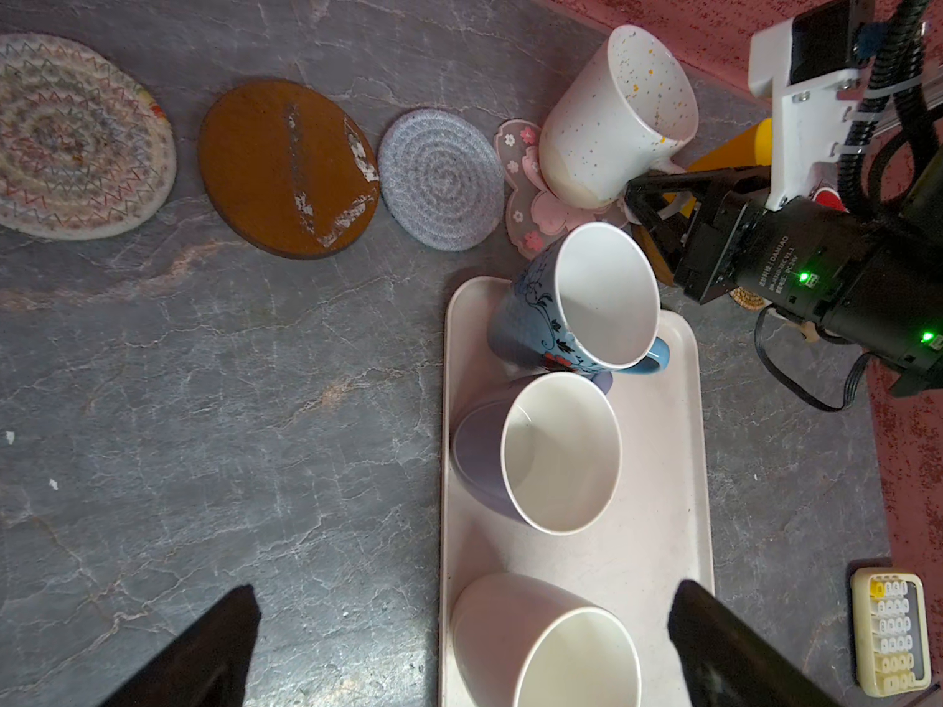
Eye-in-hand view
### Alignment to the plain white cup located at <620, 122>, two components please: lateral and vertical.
Right by 0.11 metres, then up by 0.10 metres

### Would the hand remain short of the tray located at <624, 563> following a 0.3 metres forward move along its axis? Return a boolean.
False

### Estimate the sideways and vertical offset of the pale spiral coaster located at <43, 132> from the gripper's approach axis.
Left by 0.22 metres, then up by 0.09 metres

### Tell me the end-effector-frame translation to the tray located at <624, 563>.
Right by 0.14 metres, then down by 0.22 metres, then forward by 0.19 metres

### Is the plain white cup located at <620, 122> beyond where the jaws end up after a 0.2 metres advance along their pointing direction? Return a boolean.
True

